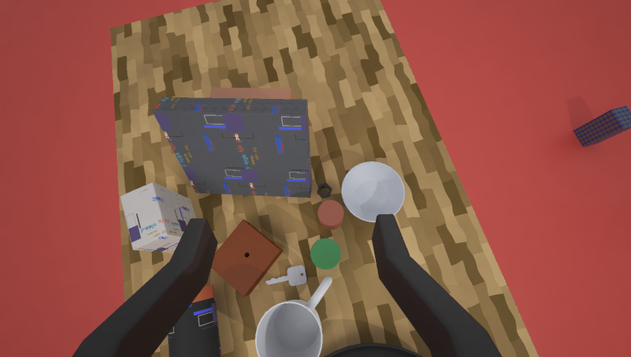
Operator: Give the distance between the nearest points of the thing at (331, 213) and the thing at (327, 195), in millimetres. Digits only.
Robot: 14
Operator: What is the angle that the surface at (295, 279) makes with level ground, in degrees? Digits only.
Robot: 0
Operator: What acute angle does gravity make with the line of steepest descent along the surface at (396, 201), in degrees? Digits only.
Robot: 38
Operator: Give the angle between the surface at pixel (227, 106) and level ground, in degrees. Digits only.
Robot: 26
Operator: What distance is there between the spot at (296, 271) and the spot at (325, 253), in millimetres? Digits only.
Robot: 70
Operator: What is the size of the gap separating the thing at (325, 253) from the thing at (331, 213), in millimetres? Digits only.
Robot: 17
